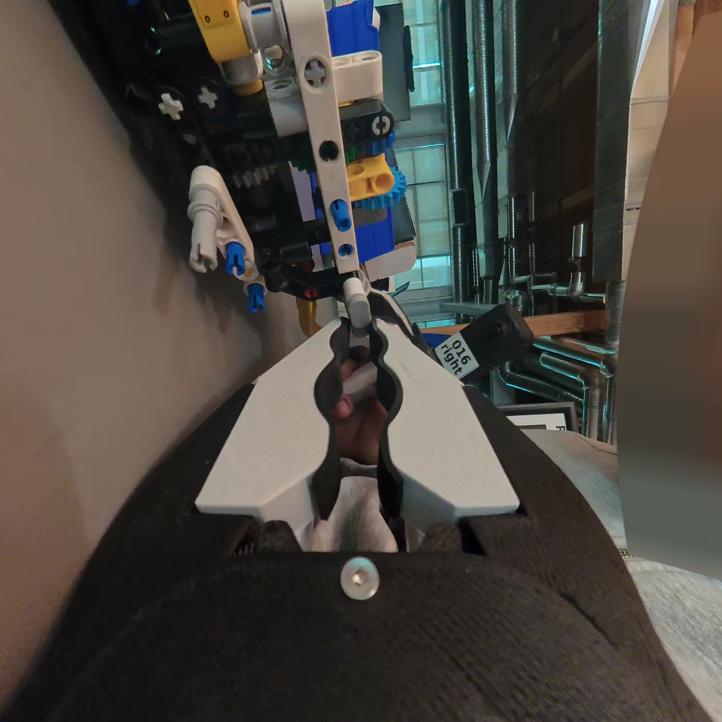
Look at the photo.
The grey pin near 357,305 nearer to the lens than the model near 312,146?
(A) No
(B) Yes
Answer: A
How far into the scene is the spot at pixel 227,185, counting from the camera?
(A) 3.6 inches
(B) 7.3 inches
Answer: A
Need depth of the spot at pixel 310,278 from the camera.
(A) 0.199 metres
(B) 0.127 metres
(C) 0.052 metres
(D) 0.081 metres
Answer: B
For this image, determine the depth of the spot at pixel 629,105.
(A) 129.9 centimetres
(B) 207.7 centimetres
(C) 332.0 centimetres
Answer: B
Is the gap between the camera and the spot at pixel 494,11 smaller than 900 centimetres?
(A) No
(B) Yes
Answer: B
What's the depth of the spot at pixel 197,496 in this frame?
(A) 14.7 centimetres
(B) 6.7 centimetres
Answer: B
